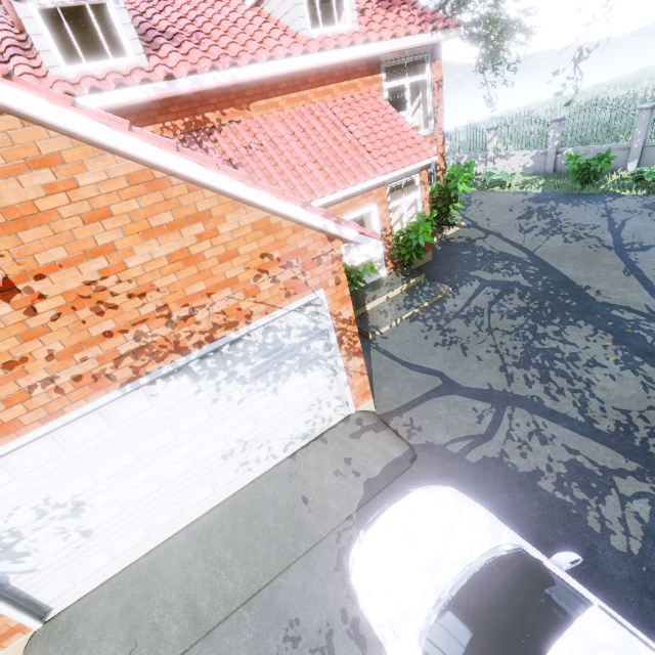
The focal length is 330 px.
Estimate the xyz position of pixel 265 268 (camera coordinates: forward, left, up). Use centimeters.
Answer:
(414, 78, 74)

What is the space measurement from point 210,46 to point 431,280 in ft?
27.3

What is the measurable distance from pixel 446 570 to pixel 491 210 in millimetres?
14687

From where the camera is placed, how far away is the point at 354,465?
5.30 meters

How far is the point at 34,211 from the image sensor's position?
2.84 metres

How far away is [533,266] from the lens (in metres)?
9.54

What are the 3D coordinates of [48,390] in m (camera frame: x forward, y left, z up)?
(3.36, 2.86, -0.65)

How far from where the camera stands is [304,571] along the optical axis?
4348 mm

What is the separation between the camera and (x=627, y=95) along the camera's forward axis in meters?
26.9

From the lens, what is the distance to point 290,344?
4.88m

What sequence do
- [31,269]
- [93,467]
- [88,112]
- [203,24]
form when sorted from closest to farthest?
1. [88,112]
2. [31,269]
3. [93,467]
4. [203,24]

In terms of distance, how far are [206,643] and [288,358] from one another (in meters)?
3.59

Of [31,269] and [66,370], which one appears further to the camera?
[66,370]

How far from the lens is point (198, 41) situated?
8.23 meters

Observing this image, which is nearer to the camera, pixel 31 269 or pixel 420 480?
pixel 31 269

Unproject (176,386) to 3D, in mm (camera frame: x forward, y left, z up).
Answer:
(4180, 1927, -751)

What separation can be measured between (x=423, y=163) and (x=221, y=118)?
5615 mm

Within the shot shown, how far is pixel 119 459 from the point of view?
13.5 feet

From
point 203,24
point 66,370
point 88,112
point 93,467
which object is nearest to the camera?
point 88,112

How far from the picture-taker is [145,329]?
143 inches

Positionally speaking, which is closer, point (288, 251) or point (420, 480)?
point (288, 251)

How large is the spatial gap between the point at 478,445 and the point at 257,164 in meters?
7.92

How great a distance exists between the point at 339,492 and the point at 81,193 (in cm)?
491
